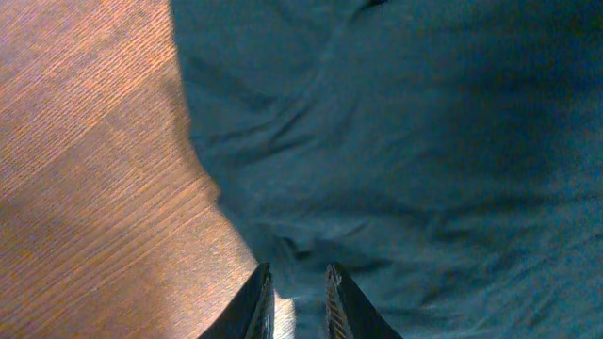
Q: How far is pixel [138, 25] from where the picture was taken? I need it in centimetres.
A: 22.5
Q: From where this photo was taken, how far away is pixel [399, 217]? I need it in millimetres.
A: 237
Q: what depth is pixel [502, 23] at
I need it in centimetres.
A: 22.1
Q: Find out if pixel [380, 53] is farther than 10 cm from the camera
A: Yep.
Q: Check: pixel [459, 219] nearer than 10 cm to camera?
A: Nope.
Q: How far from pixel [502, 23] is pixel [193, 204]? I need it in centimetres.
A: 26.9
